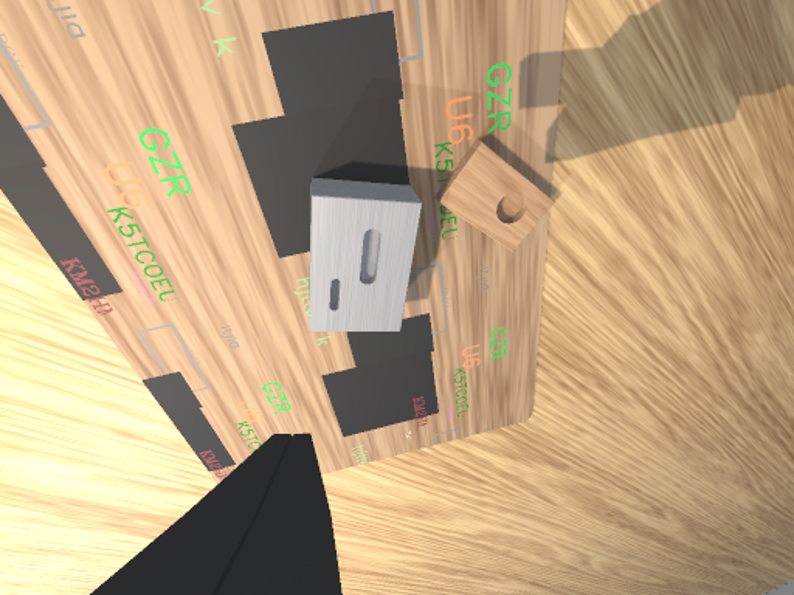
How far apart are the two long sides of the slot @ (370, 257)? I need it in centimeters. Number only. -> 1
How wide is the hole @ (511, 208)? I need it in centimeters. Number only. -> 2
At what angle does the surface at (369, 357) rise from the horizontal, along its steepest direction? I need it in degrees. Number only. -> 0
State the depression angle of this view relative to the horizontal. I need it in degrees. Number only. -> 55
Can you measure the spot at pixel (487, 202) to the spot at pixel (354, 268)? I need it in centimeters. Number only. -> 9
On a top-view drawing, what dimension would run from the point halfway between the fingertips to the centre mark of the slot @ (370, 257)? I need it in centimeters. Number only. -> 4
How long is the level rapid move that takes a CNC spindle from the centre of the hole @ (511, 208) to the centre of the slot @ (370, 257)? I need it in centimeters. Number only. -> 10
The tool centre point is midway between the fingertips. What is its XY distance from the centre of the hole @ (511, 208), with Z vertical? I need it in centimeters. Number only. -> 13
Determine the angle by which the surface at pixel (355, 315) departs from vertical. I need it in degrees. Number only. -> 90
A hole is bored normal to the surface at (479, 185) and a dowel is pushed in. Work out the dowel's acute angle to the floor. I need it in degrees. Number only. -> 90
